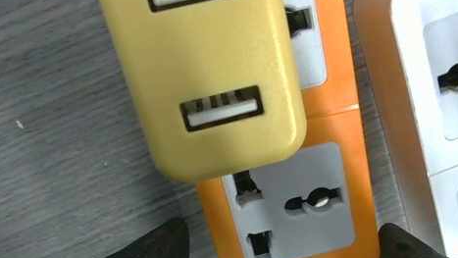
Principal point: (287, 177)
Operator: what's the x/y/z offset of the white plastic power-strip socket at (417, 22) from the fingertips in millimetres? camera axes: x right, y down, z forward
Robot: 35, -57, -42
